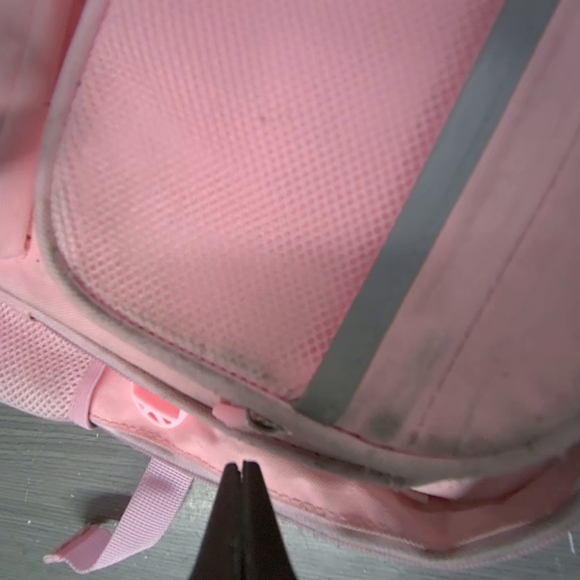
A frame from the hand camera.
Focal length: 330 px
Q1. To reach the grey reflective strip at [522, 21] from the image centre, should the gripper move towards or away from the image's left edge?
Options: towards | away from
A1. away from

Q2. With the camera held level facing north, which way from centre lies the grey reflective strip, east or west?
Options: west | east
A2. east

